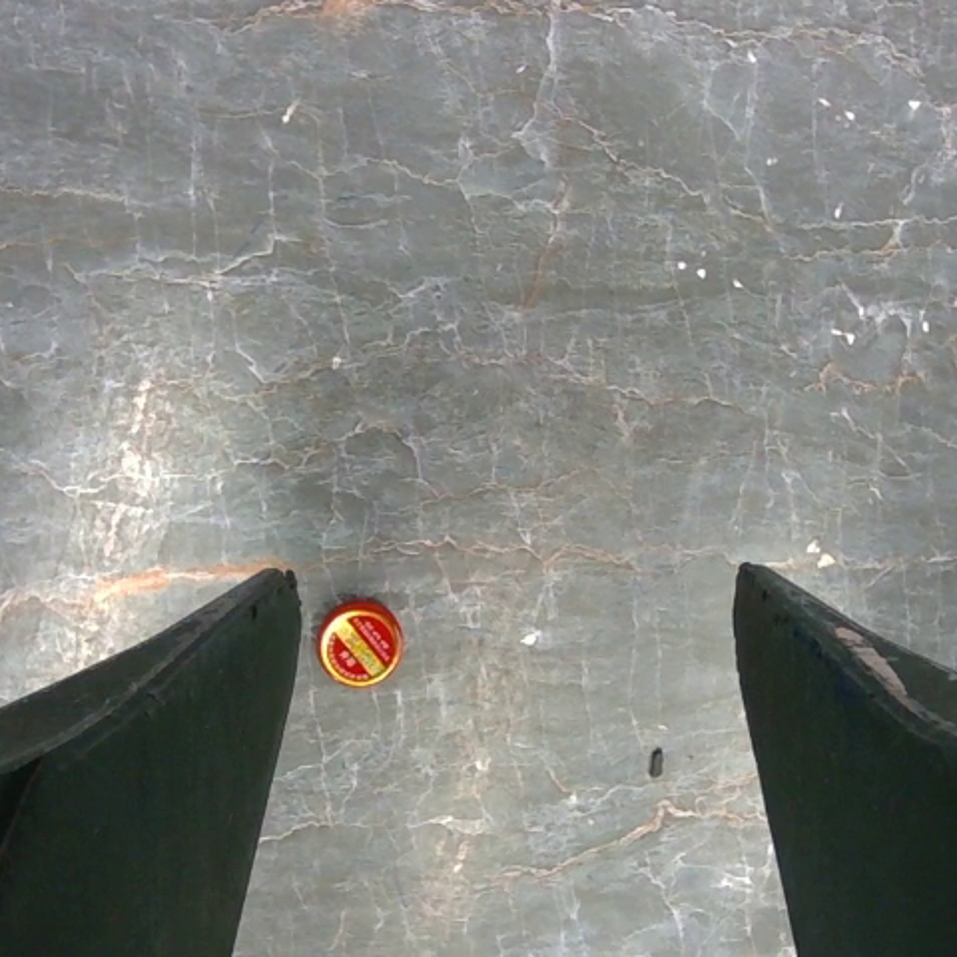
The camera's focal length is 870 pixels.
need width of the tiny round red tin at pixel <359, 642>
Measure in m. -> around 0.025 m
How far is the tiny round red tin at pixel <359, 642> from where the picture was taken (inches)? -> around 10.2 in
